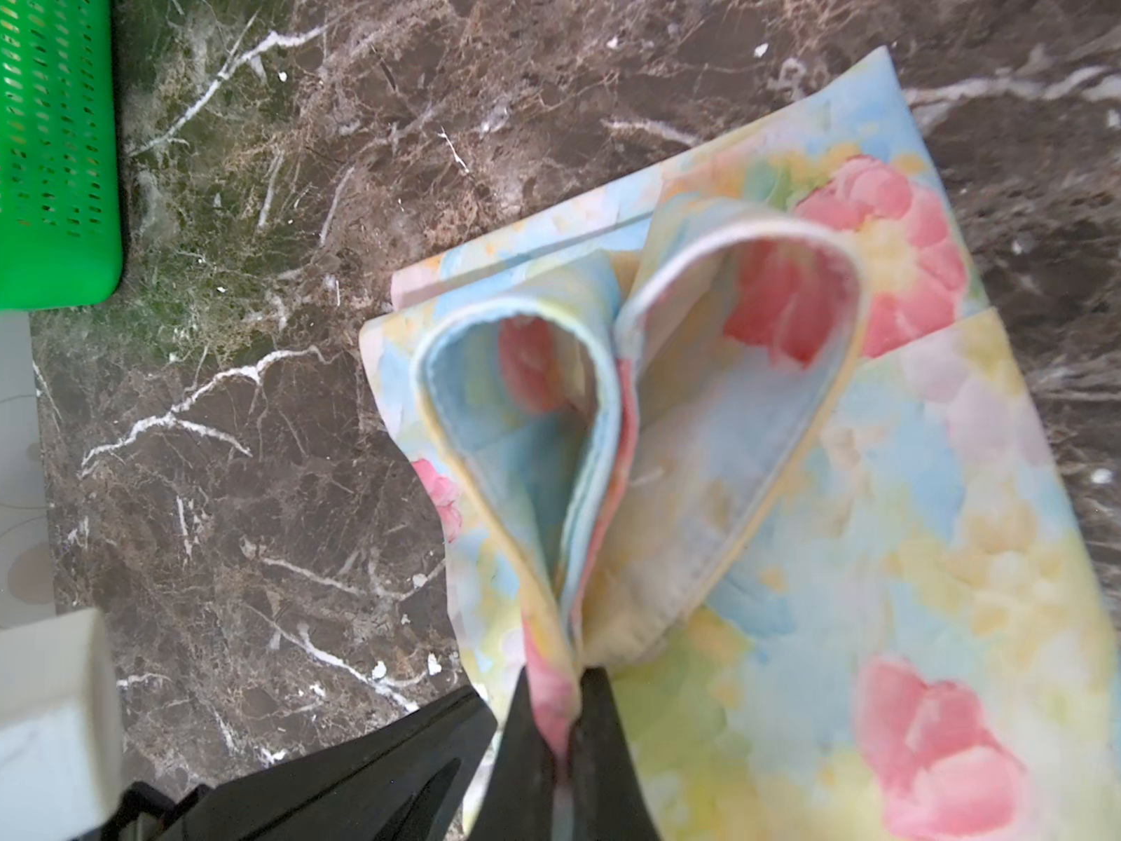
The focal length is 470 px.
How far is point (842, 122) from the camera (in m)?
0.147
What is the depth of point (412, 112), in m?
0.221
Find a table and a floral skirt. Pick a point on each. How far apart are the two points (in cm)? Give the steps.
Table: pixel (220, 474), depth ≈ 30.2 cm
Floral skirt: pixel (912, 510), depth ≈ 13.4 cm
Difference across the image ≈ 32.1 cm
Depth difference = 30.2 - 13.4 = 16.8 cm
Total distance = √(difference across the image² + depth difference²) = √(32.1² + 16.8²) = 36.2 cm
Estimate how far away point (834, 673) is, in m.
0.141
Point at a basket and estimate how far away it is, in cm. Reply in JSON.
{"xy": [8, 146], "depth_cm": 27.1}
